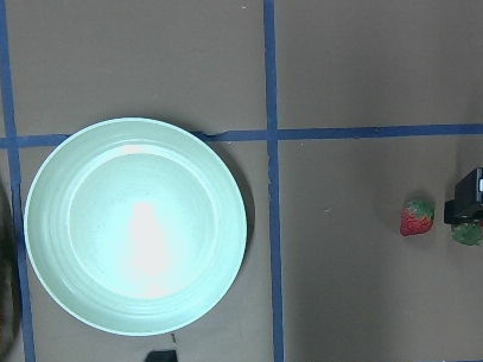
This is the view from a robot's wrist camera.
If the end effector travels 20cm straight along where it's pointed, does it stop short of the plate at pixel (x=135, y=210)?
Yes
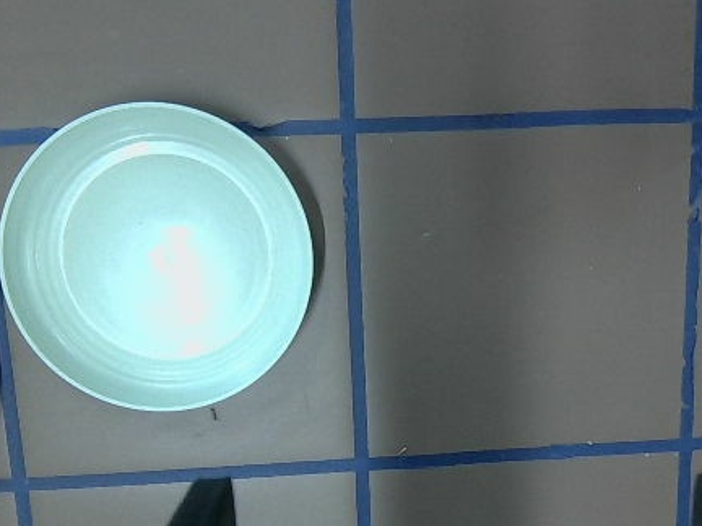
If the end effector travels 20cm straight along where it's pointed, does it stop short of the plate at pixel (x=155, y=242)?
Yes
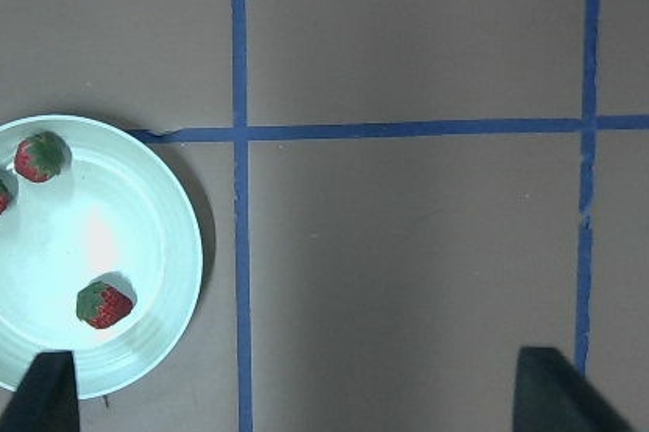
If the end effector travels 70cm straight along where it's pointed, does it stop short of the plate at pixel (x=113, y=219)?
No
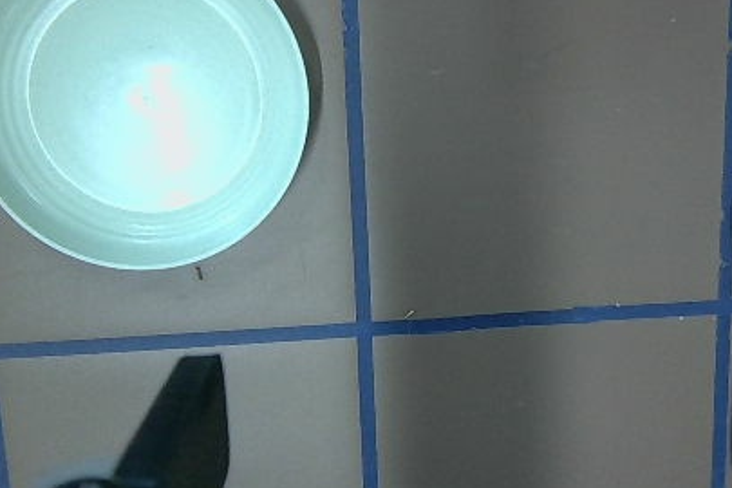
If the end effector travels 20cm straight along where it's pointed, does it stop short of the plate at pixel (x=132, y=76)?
Yes
